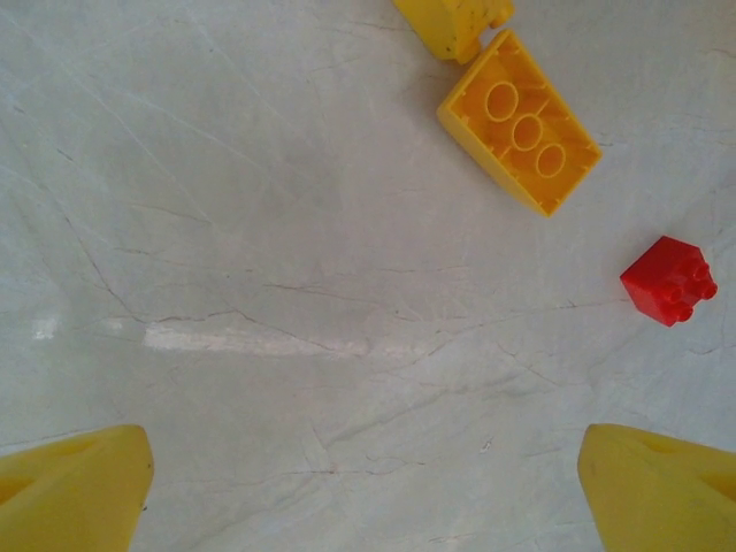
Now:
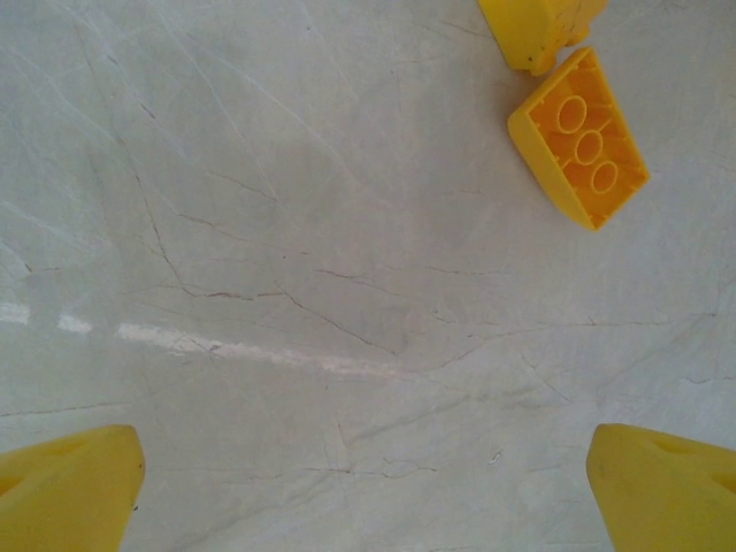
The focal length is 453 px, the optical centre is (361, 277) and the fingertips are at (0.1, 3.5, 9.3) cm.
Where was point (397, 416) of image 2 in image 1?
[373, 416]
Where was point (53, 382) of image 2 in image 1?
[24, 416]
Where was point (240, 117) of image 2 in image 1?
[158, 148]
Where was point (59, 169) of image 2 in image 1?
out of view
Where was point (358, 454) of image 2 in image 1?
[339, 455]
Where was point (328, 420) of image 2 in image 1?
[302, 426]
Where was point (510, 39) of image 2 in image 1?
[428, 30]
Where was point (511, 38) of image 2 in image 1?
[429, 29]
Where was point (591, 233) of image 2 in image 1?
[545, 218]
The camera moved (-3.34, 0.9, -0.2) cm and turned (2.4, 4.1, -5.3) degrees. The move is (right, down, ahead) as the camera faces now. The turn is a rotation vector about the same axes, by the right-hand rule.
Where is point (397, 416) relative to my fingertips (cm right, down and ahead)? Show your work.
Match in image 1: (373, 416)
Lens distortion: small
With the camera's turn undone = (373, 416) rotated by (-2.4, -4.1, 5.3) degrees = (327, 436)
Shift in x = 327 - 397 = -70 px
Pixels from centre = 327 - 361 = -34 px
Depth = (focal length * move right - pixels from centre * move ahead) / shift = (453 * (-3.34) - (-34) * (-0.2)) / (-70) = (-1513.02 - 6.8) / (-70) = -1519.82 / (-70) = 21.7 cm
Right of the camera = (x - centre x) * depth / focal length = (397 - 361) * 21.7 / 453 = 1.7 cm
Down from the camera = (y - centre y) * depth / focal length = (416 - 277) * 21.7 / 453 = 6.7 cm
Offset = (right, down, depth) - fingertips = (1.7, 6.7, 21.7) - (0.1, 3.5, 9.3) = (1.6, 3.2, 12.4) cm
Would the fingertips close on that exact spot? no
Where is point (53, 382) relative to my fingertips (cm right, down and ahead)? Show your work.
Match in image 1: (24, 416)
Lens distortion: small
With the camera's turn undone = (24, 416) rotated by (-2.4, -4.1, 5.3) degrees = (-48, 410)
Shift in x = -48 - 53 = -101 px
Pixels from centre = -48 - 361 = -409 px
Depth = (focal length * move right - pixels from centre * move ahead) / shift = (453 * (-3.34) - (-409) * (-0.2)) / (-101) = (-1513.02 - 81.8) / (-101) = -1594.82 / (-101) = 15.8 cm
Right of the camera = (x - centre x) * depth / focal length = (53 - 361) * 15.8 / 453 = -10.7 cm
Down from the camera = (y - centre y) * depth / focal length = (382 - 277) * 15.8 / 453 = 3.7 cm
Offset = (right, down, depth) - fingertips = (-10.7, 3.7, 15.8) - (0.1, 3.5, 9.3) = (-10.8, 0.2, 6.5) cm
Would the fingertips close on that exact spot? no
